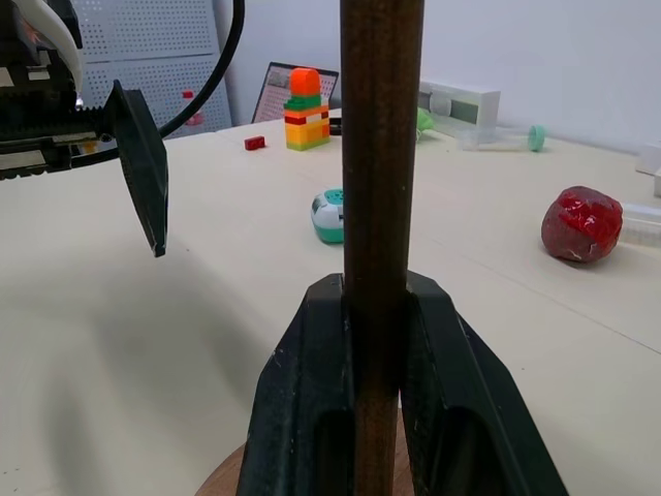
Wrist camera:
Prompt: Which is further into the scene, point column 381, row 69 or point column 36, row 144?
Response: I'd go with point column 36, row 144.

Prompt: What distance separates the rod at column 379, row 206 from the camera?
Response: Roughly 7.0 centimetres from the viewpoint.

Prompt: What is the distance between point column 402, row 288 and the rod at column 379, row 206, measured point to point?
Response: 1.7 centimetres

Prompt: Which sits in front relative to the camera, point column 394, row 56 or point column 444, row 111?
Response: Point column 394, row 56 is in front.

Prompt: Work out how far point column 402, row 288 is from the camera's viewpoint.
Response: I'd say 7.7 centimetres.

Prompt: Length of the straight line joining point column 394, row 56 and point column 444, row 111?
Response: It's about 67.4 centimetres.

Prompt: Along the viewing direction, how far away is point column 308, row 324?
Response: I'd say 7.1 centimetres.

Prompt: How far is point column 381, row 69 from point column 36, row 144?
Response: The distance is about 15.6 centimetres.

